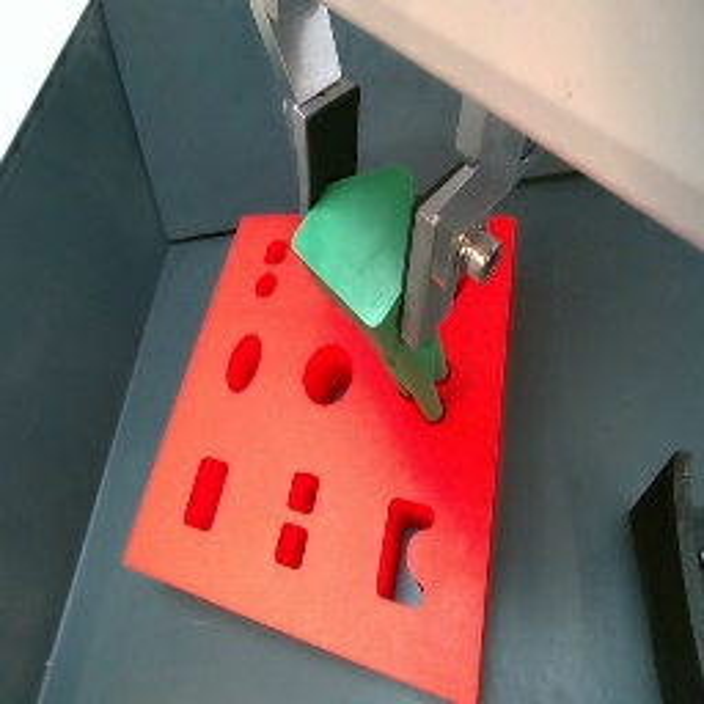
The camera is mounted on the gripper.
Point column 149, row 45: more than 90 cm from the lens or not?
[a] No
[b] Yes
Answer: a
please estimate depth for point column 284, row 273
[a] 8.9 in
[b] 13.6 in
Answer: b
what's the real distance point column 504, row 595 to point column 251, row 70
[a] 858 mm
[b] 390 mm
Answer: b
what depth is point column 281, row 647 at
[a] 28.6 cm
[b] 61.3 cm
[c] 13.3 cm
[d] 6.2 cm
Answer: a
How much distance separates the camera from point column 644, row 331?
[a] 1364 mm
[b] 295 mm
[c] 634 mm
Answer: b
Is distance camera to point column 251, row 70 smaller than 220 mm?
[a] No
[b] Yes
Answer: a
